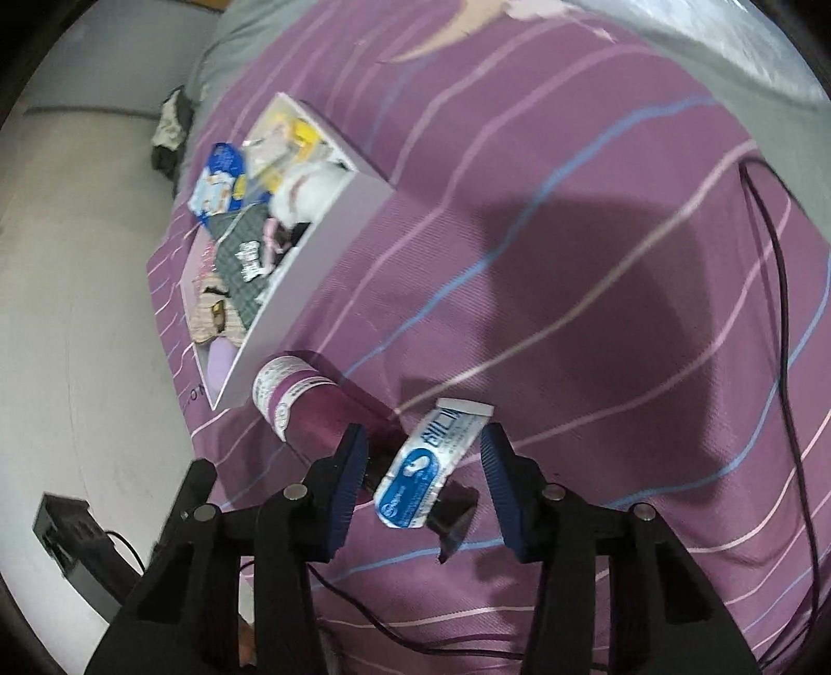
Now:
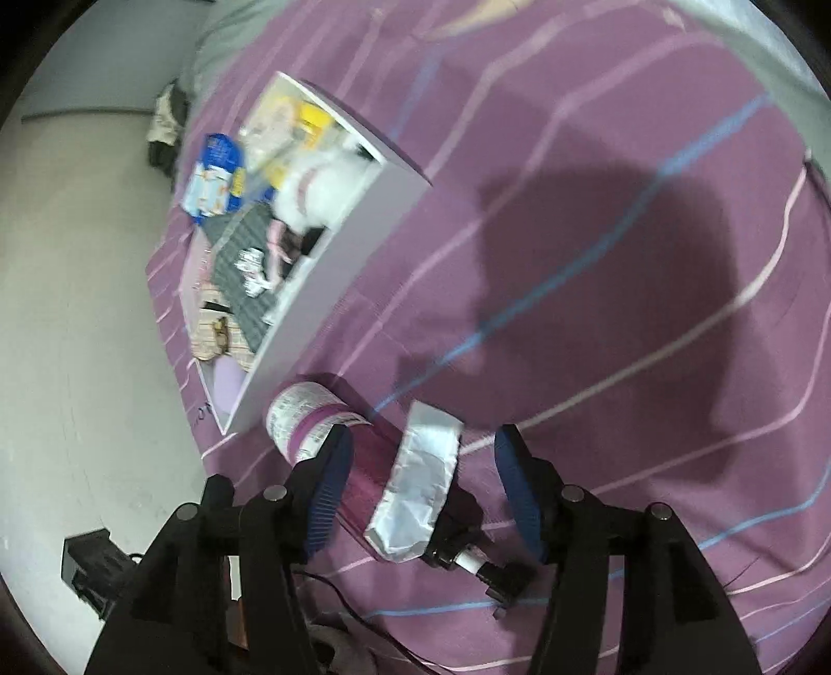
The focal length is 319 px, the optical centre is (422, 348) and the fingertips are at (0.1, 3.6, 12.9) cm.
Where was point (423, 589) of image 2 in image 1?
[384, 539]
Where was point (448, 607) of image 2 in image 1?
[404, 556]
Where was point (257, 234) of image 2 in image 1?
[255, 229]
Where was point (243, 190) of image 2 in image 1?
[243, 194]
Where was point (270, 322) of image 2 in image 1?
[261, 302]
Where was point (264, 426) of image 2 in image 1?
[251, 393]
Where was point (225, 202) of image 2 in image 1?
[227, 204]
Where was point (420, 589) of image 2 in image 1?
[382, 538]
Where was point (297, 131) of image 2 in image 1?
[292, 144]
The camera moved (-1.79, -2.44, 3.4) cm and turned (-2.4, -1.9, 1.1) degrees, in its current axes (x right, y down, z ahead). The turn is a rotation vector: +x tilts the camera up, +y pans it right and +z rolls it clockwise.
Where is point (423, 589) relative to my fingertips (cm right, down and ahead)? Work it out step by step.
Same point in image 1: (384, 539)
Lens distortion: too large to triangulate
Estimated depth ≈ 15.1 cm
Right of the camera ≈ 0.0 cm
Down from the camera ≈ 14.5 cm
Offset = (right, down, depth) - fingertips = (0.0, 14.5, 15.1) - (0.1, 3.6, 12.9) = (-0.1, 10.9, 2.2) cm
Between the fingers? no
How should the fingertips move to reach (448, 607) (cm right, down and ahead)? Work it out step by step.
Same point in image 1: (404, 556)
Lens distortion: too large to triangulate
Estimated depth ≈ 13.5 cm
Right of the camera ≈ 1.5 cm
Down from the camera ≈ 14.6 cm
Offset = (right, down, depth) - fingertips = (1.5, 14.6, 13.5) - (0.1, 3.6, 12.9) = (1.4, 11.0, 0.6) cm
Between the fingers? no
